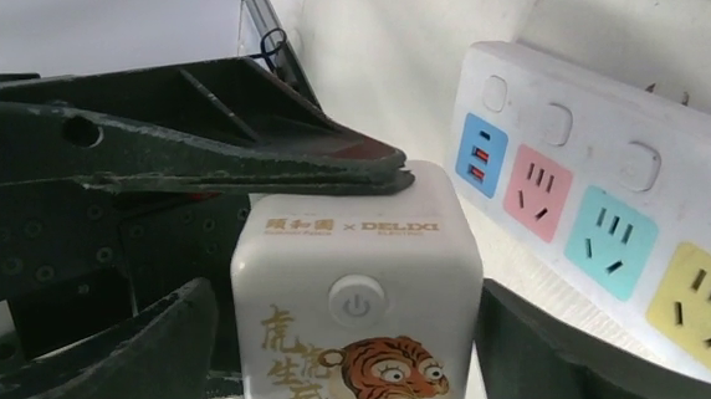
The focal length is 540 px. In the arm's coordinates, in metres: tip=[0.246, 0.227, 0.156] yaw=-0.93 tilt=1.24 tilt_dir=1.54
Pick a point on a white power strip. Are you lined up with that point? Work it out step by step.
White power strip: at (702, 224)
Going straight down, the gripper lands at: (628, 238)
Gap right in the image ≈ 0.026 m
Gap up in the image ≈ 0.011 m
Image right, in the arm's axes = (cos(yaw), sin(yaw)) = (cos(-0.93), sin(-0.93)) = (0.598, -0.802)
Image up, in the arm's axes = (-sin(yaw), cos(yaw)) = (0.802, 0.598)
Move = gap right × image right + gap up × image up = 0.026 × (0.598, -0.802) + 0.011 × (0.802, 0.598) = (0.024, -0.014) m
Goal = tip + move = (0.246, 0.227) + (0.024, -0.014) = (0.270, 0.213) m
Distance to move = √(0.024² + (-0.014)²) = 0.028 m
Lined up (within 0.02 m)? 0.028 ≥ 0.02, so no
